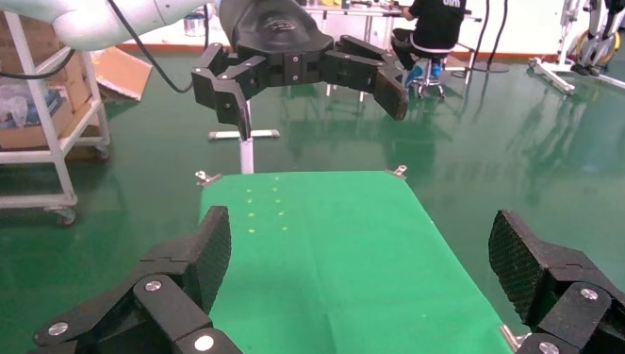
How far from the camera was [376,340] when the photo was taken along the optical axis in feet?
2.489

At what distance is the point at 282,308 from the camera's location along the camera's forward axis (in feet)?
2.751

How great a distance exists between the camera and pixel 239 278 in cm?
91.8

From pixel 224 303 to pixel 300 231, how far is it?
28.1 centimetres

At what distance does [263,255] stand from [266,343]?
0.253m

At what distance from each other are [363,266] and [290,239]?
20.4 centimetres

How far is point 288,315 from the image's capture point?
2.694 feet

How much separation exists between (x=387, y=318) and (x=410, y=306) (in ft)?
0.191

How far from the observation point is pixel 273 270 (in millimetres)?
937

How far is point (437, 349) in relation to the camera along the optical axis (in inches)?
28.75

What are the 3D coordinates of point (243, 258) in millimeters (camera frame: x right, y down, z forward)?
(-163, 194, 982)

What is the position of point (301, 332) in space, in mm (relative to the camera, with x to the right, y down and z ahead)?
(-21, 301, 782)

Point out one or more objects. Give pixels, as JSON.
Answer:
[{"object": "seated person", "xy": [435, 12]}]

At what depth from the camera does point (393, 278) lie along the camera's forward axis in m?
0.898

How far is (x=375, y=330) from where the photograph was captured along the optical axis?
77.6cm
